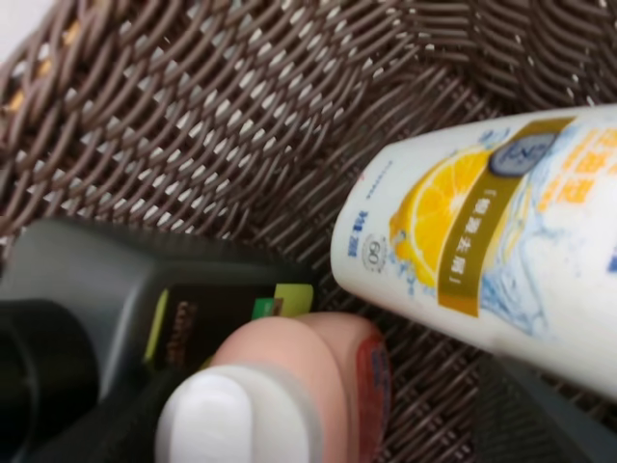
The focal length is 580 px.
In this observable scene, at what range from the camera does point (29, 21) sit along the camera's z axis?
0.969 feet
